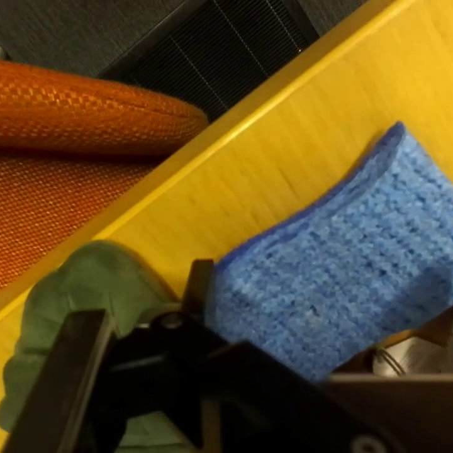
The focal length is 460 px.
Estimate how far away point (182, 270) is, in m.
0.179
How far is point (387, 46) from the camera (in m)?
0.153
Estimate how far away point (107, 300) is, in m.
0.166
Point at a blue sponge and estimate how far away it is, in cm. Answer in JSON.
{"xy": [339, 280], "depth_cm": 16.5}
